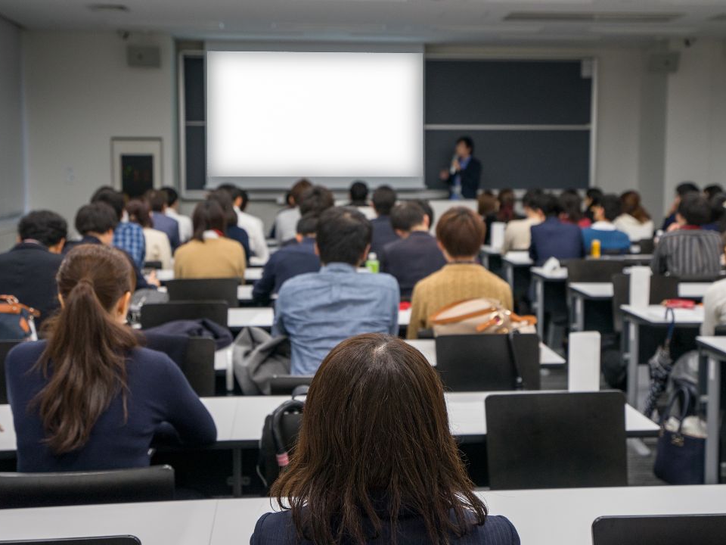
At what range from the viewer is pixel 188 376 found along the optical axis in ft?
10.4

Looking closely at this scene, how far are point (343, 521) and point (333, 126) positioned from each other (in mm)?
10847

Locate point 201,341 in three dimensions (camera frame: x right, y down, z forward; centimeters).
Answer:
(-56, 24, 314)

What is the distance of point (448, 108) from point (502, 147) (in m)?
0.93

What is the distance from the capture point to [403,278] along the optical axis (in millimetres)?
5527

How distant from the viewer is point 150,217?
6865mm

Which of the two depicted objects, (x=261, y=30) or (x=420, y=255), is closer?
(x=420, y=255)

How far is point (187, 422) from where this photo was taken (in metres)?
2.35

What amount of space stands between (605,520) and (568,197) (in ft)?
22.2

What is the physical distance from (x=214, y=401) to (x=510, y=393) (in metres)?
1.06

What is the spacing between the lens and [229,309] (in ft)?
15.8

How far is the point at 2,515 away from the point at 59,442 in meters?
0.26

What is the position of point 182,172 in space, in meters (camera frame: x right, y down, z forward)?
(-2.39, -1.33, 11.88)

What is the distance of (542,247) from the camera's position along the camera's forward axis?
23.6 ft

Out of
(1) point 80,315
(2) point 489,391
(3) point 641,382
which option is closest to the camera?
(1) point 80,315

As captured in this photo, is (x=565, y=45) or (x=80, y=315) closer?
(x=80, y=315)

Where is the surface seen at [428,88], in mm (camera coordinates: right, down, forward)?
(883, -2485, 12116)

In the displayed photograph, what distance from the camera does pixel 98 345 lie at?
7.27 ft

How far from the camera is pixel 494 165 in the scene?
12.4m

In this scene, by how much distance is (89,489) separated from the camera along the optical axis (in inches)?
78.2

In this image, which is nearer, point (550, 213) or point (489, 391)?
point (489, 391)

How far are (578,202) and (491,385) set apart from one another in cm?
496

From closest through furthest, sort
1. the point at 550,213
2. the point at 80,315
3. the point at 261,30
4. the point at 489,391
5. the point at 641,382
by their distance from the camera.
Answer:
the point at 80,315 < the point at 489,391 < the point at 641,382 < the point at 550,213 < the point at 261,30
